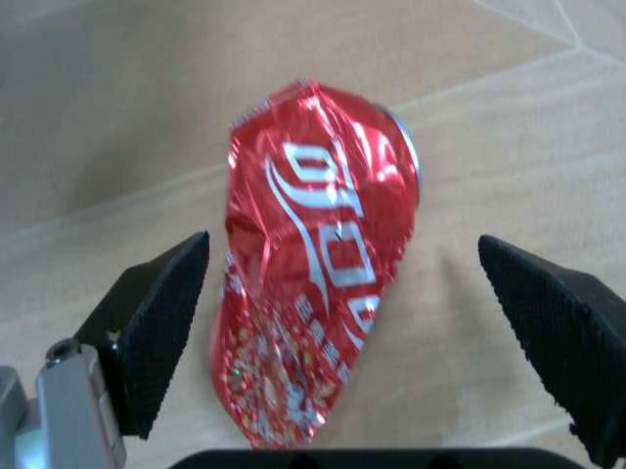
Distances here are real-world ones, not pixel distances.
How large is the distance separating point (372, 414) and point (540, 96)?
16.6 cm

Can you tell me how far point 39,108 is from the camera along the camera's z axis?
210 millimetres

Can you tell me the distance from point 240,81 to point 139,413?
0.540 feet

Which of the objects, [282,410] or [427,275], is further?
[427,275]

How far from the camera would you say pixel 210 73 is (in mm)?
206

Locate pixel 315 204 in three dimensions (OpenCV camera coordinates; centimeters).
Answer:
(0.2, -0.8, 11.4)

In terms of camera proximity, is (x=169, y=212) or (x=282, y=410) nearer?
(x=282, y=410)

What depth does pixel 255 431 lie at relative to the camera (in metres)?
0.13

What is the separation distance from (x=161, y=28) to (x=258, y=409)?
20.6 centimetres

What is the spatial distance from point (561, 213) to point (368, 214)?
0.12m

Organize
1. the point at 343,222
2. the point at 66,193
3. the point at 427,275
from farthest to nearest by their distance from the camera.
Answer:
the point at 66,193
the point at 427,275
the point at 343,222

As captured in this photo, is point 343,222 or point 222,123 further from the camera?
point 222,123

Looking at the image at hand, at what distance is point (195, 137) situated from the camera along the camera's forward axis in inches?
7.60

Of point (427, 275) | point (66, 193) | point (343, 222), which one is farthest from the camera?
point (66, 193)

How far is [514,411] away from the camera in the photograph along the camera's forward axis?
0.14m

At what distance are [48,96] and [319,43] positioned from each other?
18.6 centimetres

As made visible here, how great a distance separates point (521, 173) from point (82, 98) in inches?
10.82

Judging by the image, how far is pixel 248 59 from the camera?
0.21 meters

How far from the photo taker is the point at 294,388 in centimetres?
12.0

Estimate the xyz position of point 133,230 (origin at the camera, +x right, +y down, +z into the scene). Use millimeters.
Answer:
(-102, -2, 179)

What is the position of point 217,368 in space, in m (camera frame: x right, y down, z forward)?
(-0.040, 0.043, 0.133)

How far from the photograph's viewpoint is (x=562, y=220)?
0.527ft

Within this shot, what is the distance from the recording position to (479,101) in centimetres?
18.4
